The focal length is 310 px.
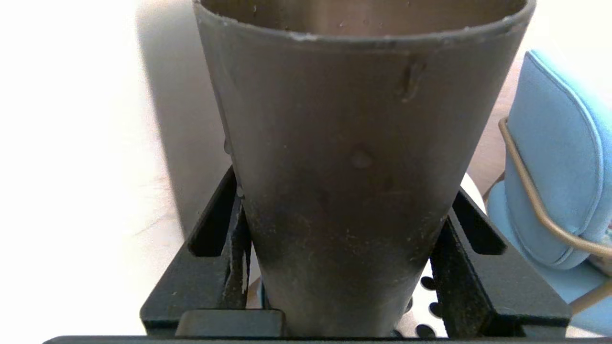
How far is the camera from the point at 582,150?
19.36 inches

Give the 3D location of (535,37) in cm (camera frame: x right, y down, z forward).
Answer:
(63.8, -38.9, 86.0)

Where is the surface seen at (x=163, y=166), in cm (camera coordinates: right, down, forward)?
(-4.4, -0.3, 9.6)

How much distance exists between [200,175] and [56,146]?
41 millimetres

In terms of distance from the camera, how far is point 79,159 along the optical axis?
0.086 metres

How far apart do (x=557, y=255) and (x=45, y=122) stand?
75.4cm

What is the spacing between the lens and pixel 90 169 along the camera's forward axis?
0.089 metres

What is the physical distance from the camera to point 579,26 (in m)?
0.831

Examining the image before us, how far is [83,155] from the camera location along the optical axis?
8.6 cm

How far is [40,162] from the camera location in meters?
0.084

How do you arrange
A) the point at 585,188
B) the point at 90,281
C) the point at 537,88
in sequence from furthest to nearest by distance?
the point at 537,88 → the point at 585,188 → the point at 90,281

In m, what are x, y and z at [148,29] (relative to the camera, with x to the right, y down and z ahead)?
(-0.039, -0.037, 0.077)

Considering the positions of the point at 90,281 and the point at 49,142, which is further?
the point at 90,281

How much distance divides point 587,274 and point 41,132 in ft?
2.666

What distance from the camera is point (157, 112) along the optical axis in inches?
3.46

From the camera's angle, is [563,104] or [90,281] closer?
[90,281]

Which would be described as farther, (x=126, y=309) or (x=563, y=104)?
(x=563, y=104)

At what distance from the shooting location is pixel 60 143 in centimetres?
8.2

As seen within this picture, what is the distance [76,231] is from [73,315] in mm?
50

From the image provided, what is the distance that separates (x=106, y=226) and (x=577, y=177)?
65.1 centimetres

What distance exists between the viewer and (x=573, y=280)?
599 mm

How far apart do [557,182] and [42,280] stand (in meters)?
0.709

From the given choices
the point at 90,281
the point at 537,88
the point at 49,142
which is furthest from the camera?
the point at 537,88
